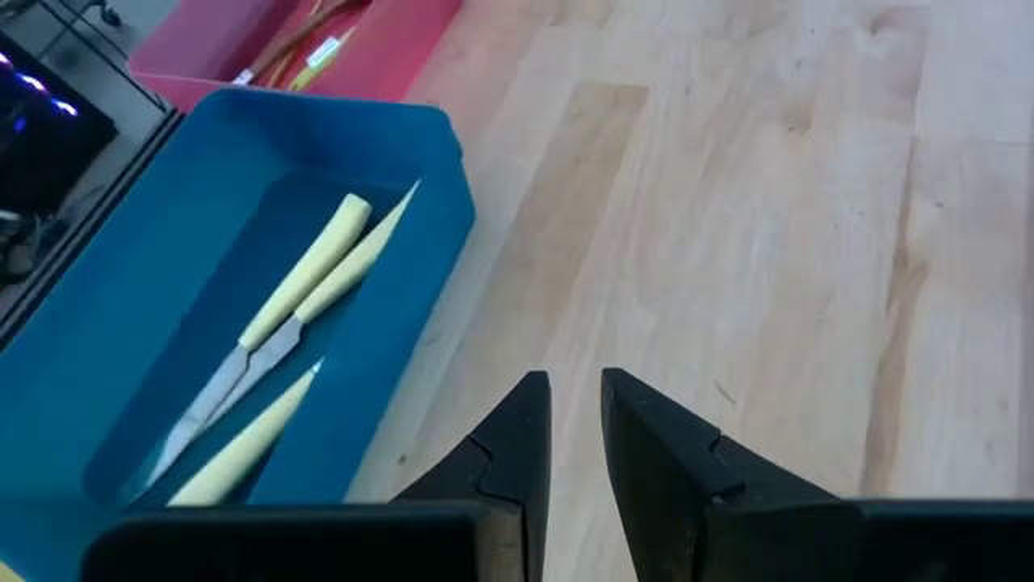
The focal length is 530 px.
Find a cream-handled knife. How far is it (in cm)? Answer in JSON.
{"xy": [340, 235], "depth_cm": 31.1}
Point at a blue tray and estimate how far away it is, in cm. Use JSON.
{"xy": [109, 361], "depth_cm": 30.8}
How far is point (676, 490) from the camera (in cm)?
6.7
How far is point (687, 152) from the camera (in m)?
0.29
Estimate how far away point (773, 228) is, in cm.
25.9
